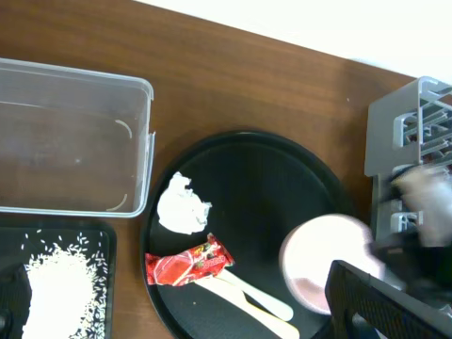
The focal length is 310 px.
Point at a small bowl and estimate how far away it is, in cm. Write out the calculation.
Location: (329, 239)
Edge pixels: (288, 287), (369, 231)
Apparent size = √((369 - 288)² + (287 - 231)²) = 98 px
Actual size ≈ 13.9 cm
Distance = focal length · actual size / apparent size = 310 · 13.9 / 98 = 44.0 cm
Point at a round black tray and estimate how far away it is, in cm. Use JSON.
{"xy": [270, 187], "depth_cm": 51.3}
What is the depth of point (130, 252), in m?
0.439
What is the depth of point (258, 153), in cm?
52.5
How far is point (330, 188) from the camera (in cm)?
53.0
